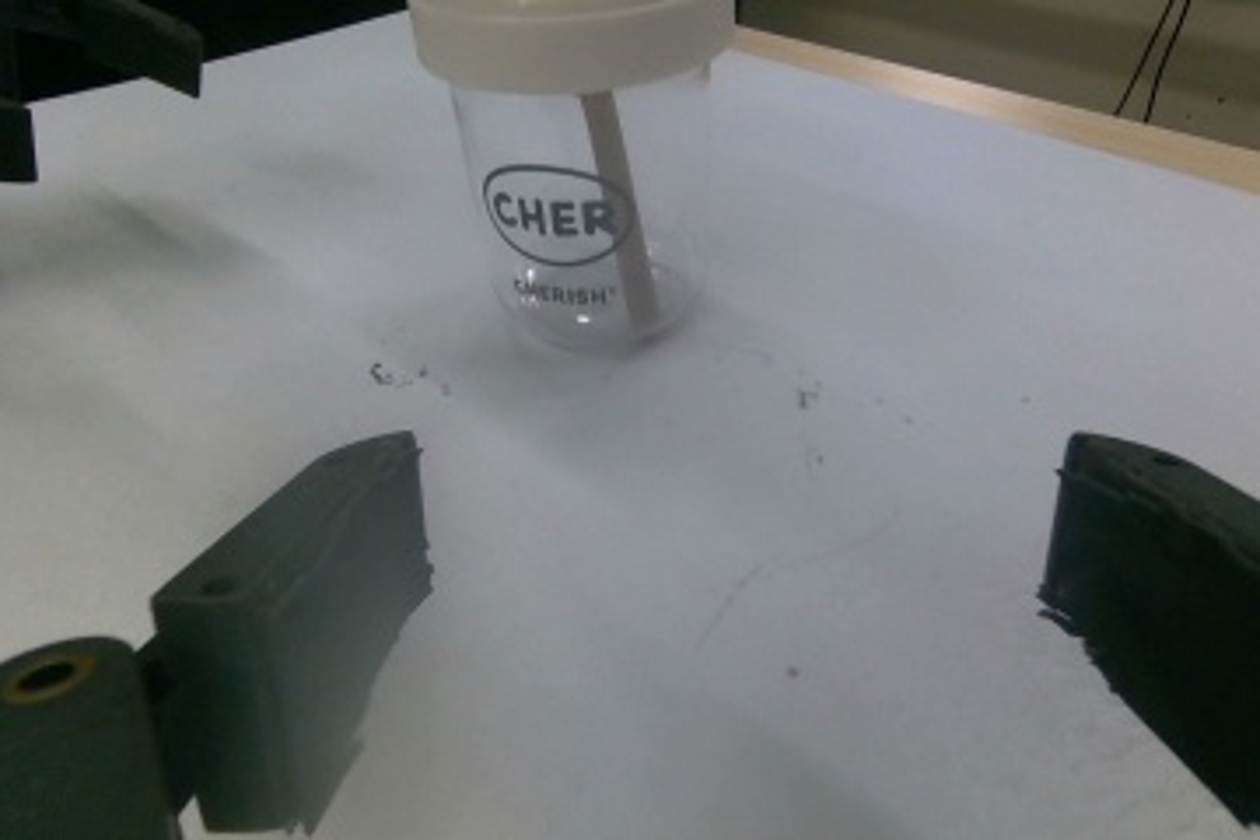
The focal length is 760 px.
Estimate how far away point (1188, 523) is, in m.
0.074
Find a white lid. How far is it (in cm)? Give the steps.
Pixel: (502, 43)
Edge pixels: (418, 47), (722, 47)
Size in pixels = 722 − 418 = 304 px
Actual size ≈ 7.3 cm
Distance from the camera = focal length × actual size ÷ size in pixels = 760 × 7.3 ÷ 304 = 18.2 cm
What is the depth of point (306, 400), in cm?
22.9
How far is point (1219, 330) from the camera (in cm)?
24.1
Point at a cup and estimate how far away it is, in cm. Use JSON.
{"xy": [579, 75], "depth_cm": 17.1}
